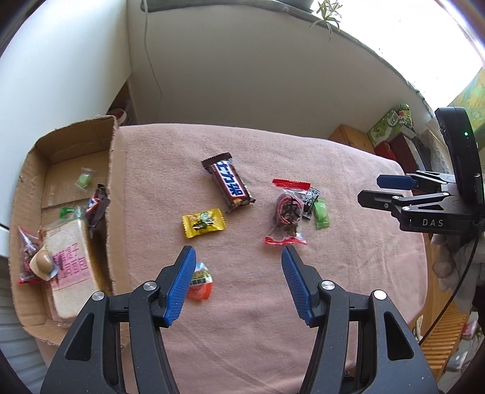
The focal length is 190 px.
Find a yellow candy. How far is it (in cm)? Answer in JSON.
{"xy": [209, 220], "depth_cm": 20.9}
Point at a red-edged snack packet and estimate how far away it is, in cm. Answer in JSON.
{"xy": [288, 209], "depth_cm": 21.4}
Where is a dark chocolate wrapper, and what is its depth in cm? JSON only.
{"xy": [219, 166], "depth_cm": 22.4}
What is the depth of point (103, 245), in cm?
17.0
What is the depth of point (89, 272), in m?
0.124
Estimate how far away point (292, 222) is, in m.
0.213
